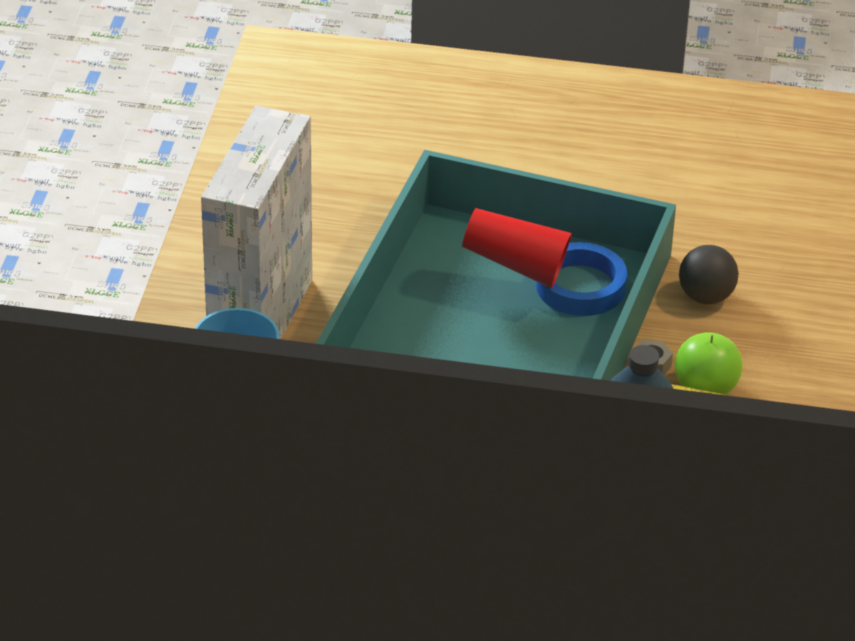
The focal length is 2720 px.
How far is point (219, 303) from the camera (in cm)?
290.3
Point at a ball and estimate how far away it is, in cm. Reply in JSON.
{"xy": [708, 274], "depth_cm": 301.1}
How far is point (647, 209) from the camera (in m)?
3.08
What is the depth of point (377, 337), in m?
3.00
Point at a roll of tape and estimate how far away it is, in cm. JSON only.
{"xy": [588, 299], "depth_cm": 301.7}
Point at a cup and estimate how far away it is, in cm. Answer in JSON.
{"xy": [518, 245], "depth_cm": 299.4}
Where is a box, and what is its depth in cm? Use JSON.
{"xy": [261, 219], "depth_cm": 281.9}
